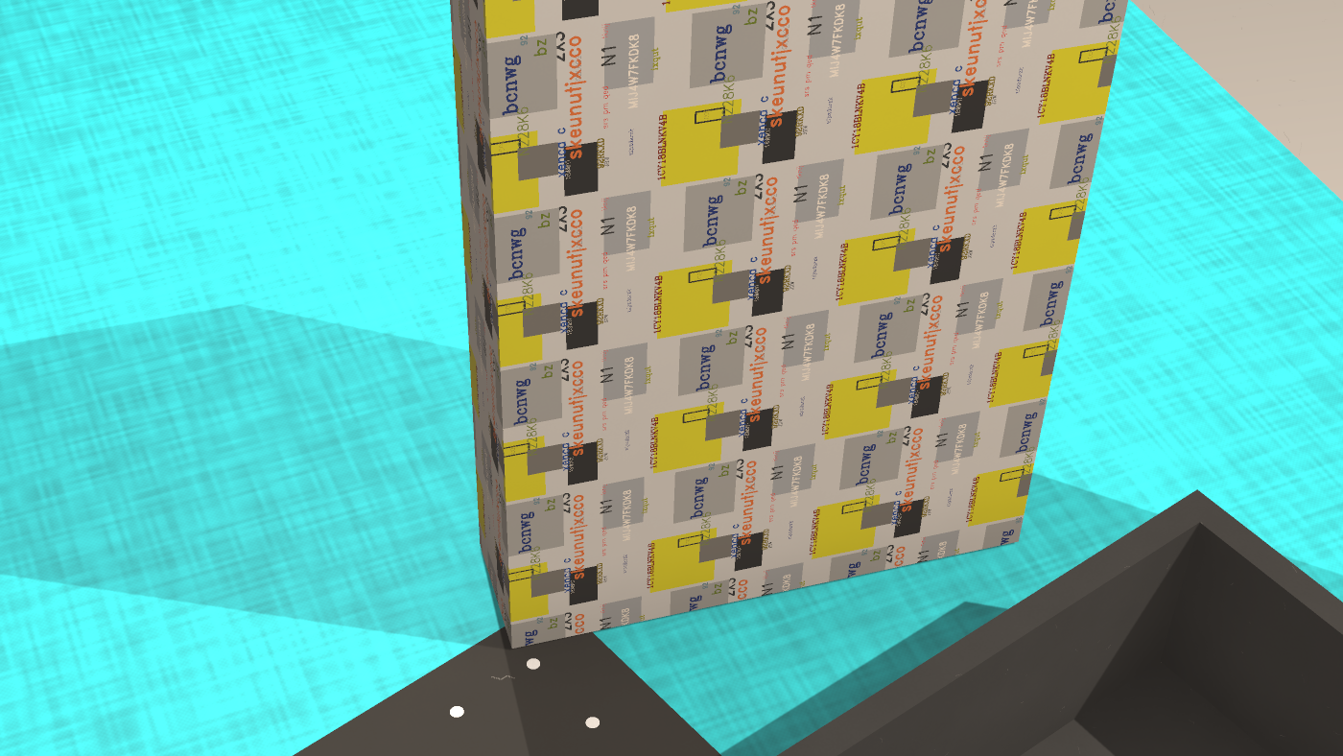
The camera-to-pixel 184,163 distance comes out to 0.95 m.
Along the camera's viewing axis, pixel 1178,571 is 0.71 m out.
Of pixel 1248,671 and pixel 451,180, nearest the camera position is pixel 1248,671.
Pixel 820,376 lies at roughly 0.70 m from the camera.
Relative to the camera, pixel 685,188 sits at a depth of 0.63 m.
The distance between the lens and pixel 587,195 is 0.62 m.
